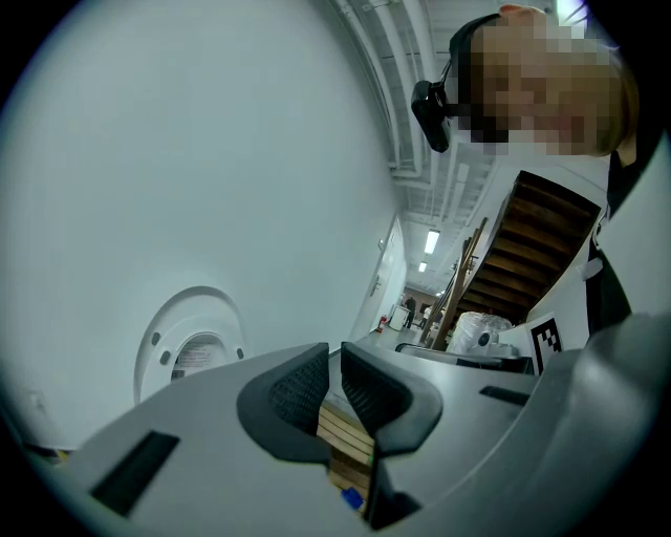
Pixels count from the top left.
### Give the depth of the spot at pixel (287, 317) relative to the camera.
~35.0 inches.

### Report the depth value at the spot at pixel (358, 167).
~42.0 inches.

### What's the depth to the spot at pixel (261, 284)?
~26.6 inches.

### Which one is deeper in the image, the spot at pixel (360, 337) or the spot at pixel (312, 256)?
The spot at pixel (360, 337).

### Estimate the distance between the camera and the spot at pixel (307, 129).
~24.1 inches.

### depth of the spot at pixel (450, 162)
~46.6 inches.

